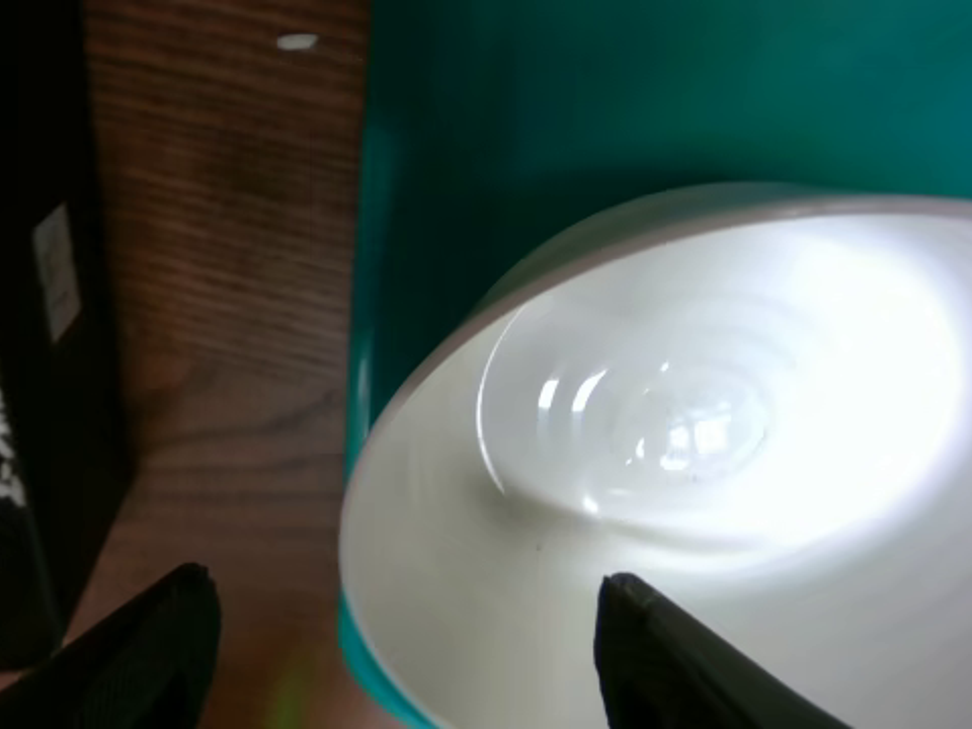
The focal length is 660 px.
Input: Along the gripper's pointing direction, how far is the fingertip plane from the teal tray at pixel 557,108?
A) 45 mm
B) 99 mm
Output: A
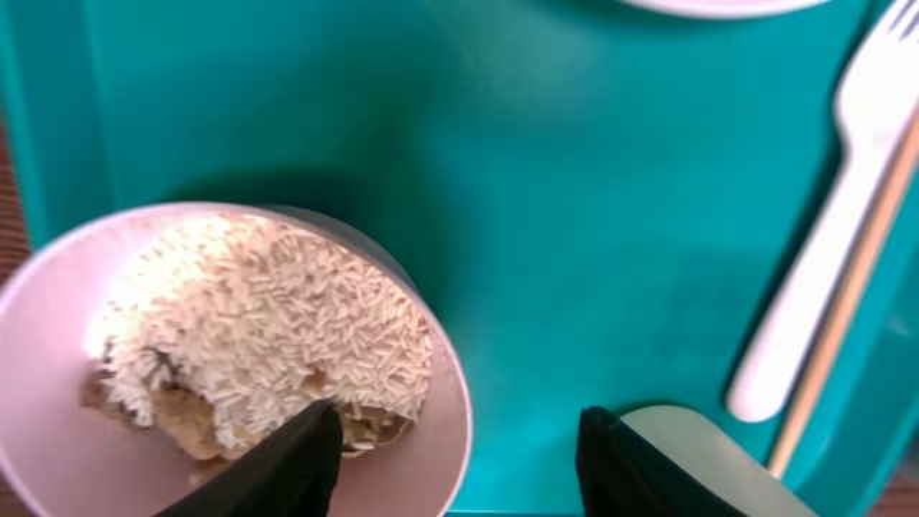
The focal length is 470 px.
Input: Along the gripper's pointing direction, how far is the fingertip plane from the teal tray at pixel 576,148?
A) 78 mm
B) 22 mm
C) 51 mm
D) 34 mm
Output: A
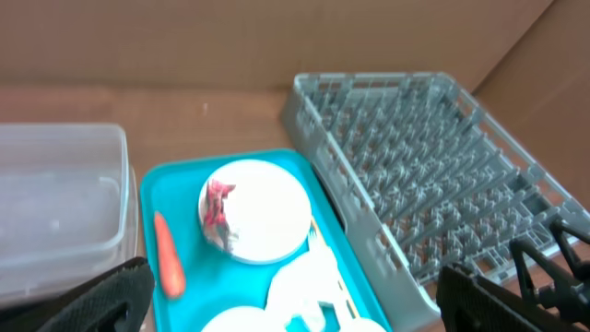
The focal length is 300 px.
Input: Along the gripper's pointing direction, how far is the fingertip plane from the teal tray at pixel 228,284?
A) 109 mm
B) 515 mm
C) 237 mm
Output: C
